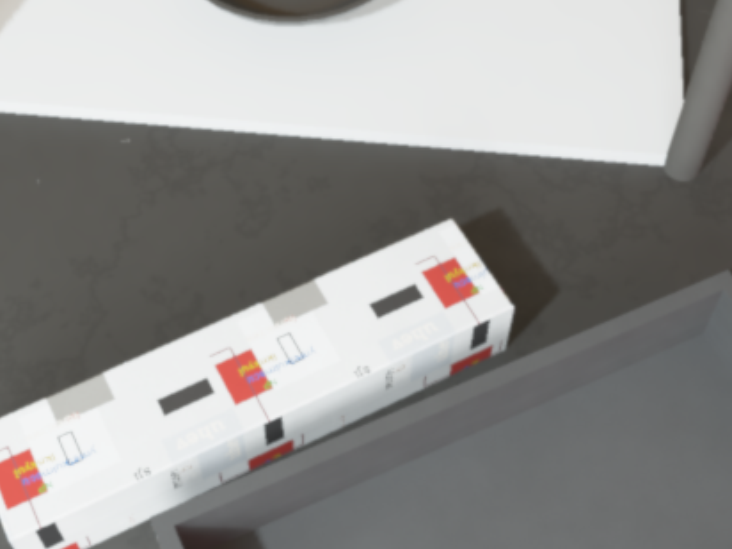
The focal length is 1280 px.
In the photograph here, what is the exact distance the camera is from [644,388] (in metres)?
0.482

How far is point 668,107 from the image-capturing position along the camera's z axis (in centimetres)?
54.9

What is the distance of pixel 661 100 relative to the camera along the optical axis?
1.808 ft

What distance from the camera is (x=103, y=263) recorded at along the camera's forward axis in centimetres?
51.3

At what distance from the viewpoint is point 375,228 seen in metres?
0.523

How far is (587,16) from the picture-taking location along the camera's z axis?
57.7cm

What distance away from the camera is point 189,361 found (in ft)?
1.483

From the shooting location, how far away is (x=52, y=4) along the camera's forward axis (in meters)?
0.580
